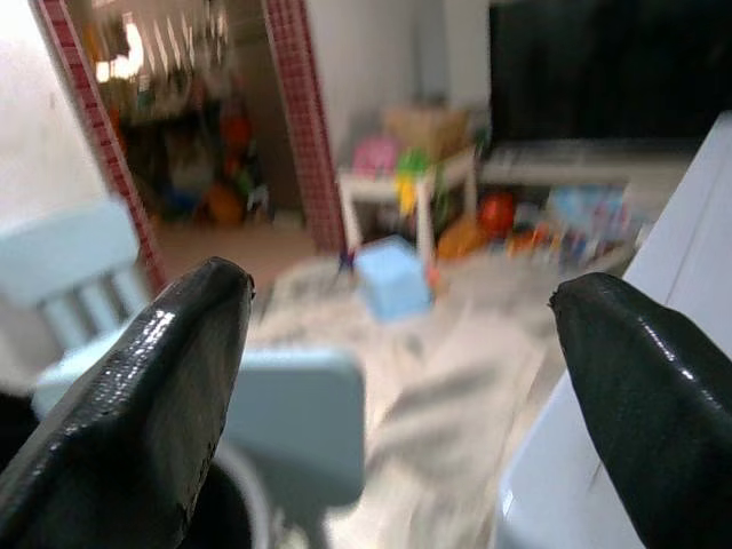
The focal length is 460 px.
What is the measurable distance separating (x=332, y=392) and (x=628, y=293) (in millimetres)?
366

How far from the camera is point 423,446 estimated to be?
3.413 ft

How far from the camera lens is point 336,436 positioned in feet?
1.44

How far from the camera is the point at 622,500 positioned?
0.08 m

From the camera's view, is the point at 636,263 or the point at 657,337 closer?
the point at 657,337

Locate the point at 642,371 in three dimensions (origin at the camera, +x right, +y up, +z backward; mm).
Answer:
(44, -15, -72)

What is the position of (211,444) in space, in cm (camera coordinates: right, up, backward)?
(-2.6, -2.9, -8.0)

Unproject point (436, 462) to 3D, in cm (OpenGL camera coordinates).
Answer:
(15.8, -40.6, -100.0)

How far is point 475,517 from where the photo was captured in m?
0.89

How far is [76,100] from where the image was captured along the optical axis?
1.17 meters

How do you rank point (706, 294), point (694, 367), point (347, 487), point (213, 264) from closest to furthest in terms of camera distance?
point (694, 367), point (213, 264), point (706, 294), point (347, 487)

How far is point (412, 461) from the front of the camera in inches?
39.86

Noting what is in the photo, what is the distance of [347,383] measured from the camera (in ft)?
1.38

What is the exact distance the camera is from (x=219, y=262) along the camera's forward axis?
0.312ft

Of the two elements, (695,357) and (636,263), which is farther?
(636,263)

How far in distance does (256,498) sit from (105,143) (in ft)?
3.86

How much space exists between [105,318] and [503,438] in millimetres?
1030

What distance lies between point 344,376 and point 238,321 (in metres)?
0.34

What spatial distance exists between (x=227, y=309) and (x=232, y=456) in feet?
1.20

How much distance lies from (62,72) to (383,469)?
122.0cm

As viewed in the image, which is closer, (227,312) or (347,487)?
(227,312)

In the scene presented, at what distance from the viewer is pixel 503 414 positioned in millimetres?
1086

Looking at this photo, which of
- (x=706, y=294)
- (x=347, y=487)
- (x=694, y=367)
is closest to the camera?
(x=694, y=367)
